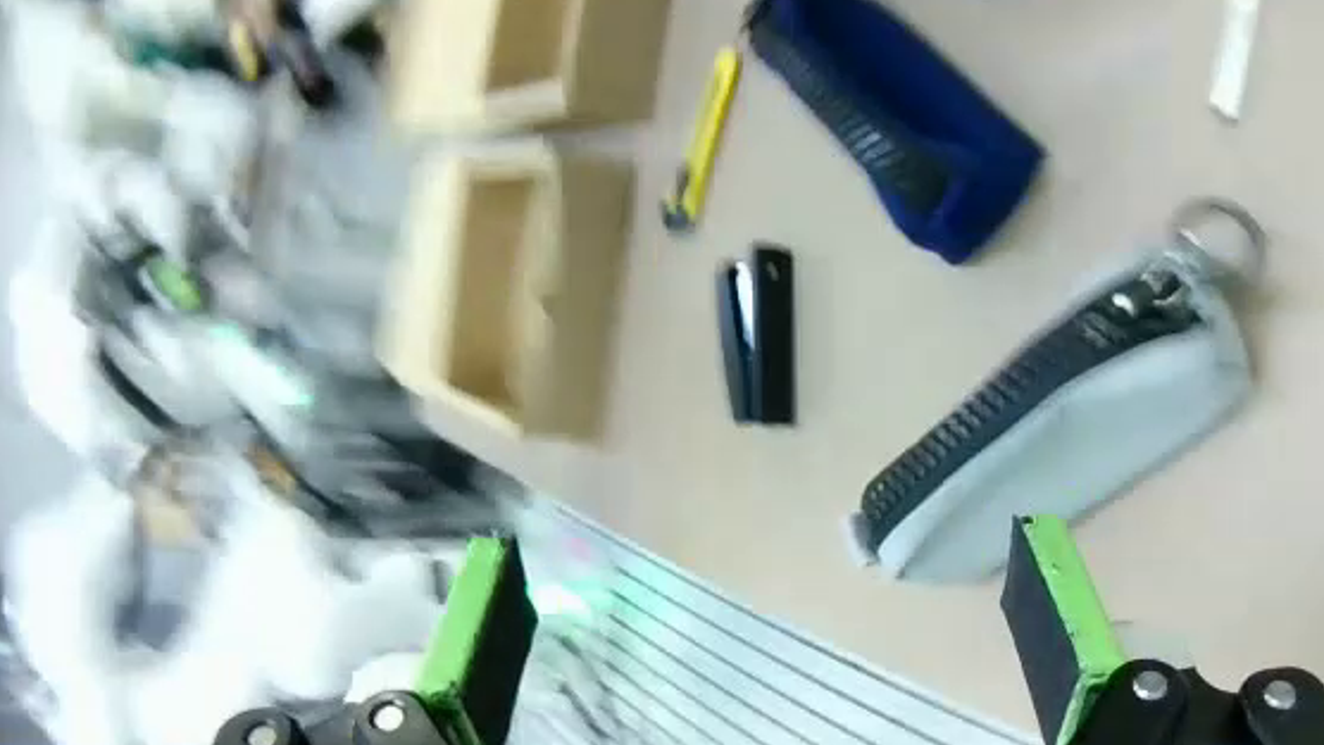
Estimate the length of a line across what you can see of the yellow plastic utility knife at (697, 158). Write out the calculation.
True size ≈ 15.2 cm
Endpoints: (674, 229), (734, 48)
Size in the image = √((734 - 674)² + (229 - 48)²) = 191 px
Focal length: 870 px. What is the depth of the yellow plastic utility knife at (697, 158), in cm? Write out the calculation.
Distance from the camera = focal length × true size / size in the image = 870 × 15.2 / 191 = 69.2 cm
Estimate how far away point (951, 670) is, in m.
0.459
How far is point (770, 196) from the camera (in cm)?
62.0
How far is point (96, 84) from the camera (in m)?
4.349
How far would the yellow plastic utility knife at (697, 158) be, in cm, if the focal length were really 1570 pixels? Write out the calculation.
Distance from the camera = focal length × true size / size in the image = 1570 × 15.2 / 191 = 124.9 cm
